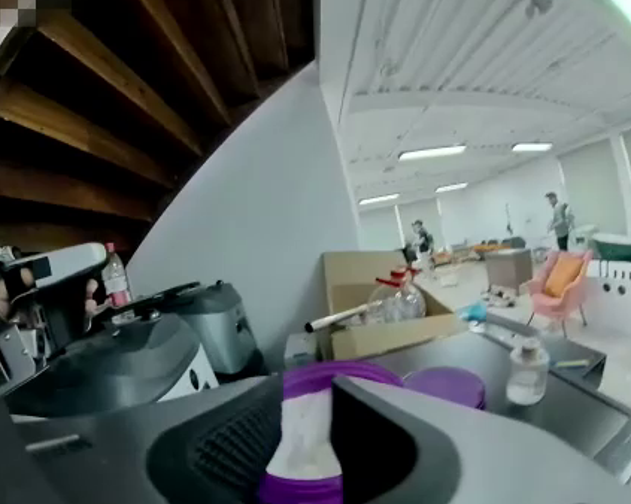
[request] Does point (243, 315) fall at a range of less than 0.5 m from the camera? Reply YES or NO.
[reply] NO
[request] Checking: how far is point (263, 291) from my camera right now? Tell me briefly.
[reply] The distance between the lens and point (263, 291) is 1.42 m.
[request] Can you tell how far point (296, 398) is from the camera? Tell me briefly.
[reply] Point (296, 398) lies at roughly 0.22 m from the camera.
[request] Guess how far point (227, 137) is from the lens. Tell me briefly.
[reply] The estimated depth of point (227, 137) from the camera is 1.36 m.
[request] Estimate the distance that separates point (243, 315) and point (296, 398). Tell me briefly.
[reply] Measured point to point, point (243, 315) and point (296, 398) are 1.03 m apart.
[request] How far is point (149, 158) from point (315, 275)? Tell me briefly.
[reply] The Euclidean distance from point (149, 158) to point (315, 275) measures 1.24 m.
